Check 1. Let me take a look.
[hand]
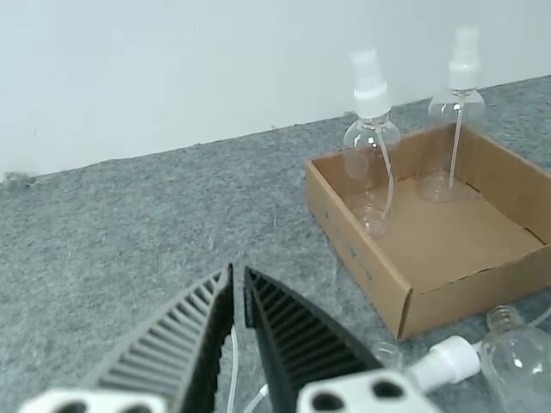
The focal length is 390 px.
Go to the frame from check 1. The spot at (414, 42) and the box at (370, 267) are 0.33 m apart.
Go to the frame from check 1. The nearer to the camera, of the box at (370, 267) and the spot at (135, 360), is the spot at (135, 360).
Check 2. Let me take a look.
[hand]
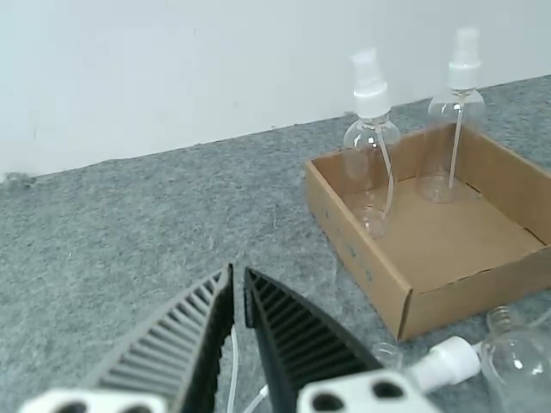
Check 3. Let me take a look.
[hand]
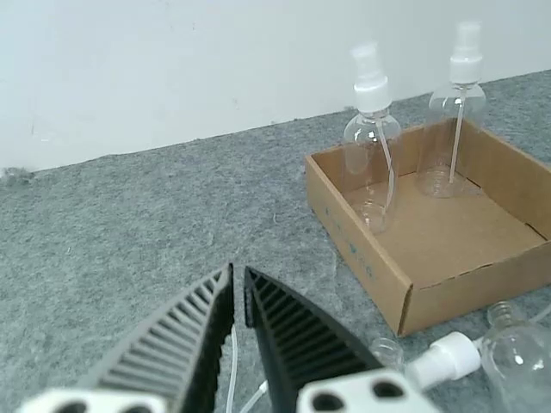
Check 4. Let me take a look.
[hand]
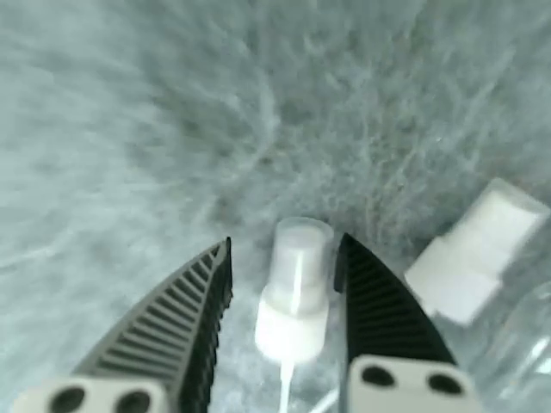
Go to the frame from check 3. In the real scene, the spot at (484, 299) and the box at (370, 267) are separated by 0.07 m, point to point.
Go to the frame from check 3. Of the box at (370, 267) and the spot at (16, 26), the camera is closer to the box at (370, 267).
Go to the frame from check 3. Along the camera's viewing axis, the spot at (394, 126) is 0.27 m out.
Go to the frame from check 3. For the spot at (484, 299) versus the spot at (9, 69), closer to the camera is the spot at (484, 299).
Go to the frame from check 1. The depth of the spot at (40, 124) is 0.43 m.
